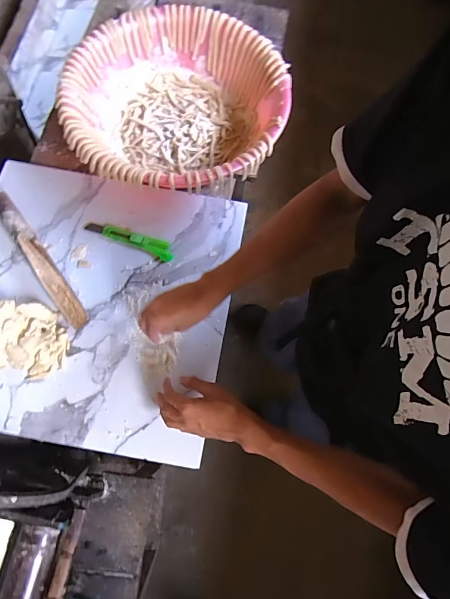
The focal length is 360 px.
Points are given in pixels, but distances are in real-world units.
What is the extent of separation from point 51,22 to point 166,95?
1.879 m

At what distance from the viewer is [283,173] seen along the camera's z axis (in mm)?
1868

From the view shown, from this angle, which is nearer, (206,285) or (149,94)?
(206,285)

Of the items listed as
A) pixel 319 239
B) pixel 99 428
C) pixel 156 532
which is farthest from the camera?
pixel 156 532

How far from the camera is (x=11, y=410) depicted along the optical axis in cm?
58.5

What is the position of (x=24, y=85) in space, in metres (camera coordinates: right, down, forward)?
(-1.020, -1.090, 1.826)

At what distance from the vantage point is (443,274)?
0.980ft

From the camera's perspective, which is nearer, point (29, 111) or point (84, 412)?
point (84, 412)

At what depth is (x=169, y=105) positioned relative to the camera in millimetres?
789

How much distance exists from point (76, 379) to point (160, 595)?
1.019 metres

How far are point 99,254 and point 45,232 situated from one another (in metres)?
0.117

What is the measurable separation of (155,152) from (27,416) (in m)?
0.556

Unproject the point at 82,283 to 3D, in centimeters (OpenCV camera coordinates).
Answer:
(-26.3, -3.0, 66.2)

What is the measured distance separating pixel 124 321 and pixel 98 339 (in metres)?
0.054

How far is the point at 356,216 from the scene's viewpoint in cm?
46.8

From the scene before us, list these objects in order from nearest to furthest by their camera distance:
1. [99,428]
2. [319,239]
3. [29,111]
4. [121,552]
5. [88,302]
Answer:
1. [319,239]
2. [99,428]
3. [88,302]
4. [121,552]
5. [29,111]

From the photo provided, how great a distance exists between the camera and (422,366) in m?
0.318

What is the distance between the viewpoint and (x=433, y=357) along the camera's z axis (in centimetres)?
29.9

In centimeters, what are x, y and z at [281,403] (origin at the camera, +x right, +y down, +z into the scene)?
(21.1, 38.7, 133.7)

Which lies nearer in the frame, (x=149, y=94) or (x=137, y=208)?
(x=137, y=208)

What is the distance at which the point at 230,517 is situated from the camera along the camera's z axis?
133.4 centimetres

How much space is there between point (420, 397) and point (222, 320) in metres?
0.373

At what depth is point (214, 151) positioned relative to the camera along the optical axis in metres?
0.756
